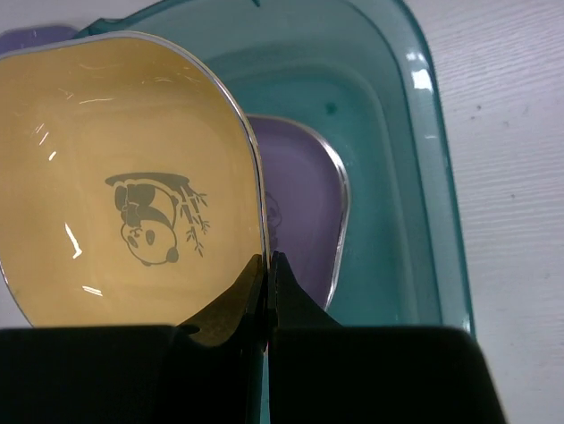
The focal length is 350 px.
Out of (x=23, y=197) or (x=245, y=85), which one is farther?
(x=245, y=85)

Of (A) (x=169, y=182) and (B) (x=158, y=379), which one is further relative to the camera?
(A) (x=169, y=182)

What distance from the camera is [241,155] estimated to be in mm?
160

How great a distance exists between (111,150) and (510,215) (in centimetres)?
23.5

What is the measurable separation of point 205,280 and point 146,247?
3.6cm

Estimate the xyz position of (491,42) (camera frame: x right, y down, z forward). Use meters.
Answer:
(0.125, -0.102, 0.210)

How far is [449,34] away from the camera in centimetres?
21.7

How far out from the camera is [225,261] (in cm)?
17.5

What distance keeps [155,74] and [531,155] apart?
21.5cm

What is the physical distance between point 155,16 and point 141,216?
19.1cm

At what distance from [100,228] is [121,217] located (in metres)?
0.01

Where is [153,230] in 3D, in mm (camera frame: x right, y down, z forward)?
(-66, 9, 181)

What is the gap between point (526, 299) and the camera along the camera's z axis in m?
0.22

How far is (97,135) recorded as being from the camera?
0.18 meters

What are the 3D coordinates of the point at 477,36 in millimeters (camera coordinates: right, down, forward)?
(118, -106, 212)

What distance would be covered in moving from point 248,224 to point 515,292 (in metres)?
0.18

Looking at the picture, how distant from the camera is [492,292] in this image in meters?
0.23

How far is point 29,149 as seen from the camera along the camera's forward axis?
0.18 m

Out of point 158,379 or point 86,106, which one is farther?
point 86,106

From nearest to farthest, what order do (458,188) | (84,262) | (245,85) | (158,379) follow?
(158,379) < (84,262) < (458,188) < (245,85)

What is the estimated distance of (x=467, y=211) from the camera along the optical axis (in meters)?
0.23

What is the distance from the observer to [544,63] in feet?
0.67

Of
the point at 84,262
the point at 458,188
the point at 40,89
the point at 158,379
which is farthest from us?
the point at 458,188
